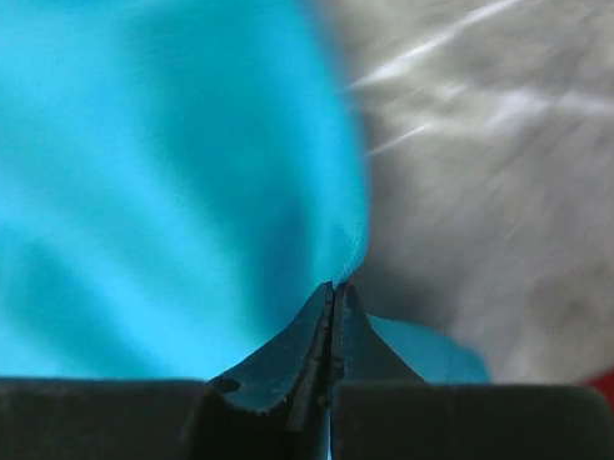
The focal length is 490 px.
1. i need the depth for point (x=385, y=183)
0.148 metres
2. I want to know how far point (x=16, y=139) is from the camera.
0.159 metres
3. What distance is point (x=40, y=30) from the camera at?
0.138 metres
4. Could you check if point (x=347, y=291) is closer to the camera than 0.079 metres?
no
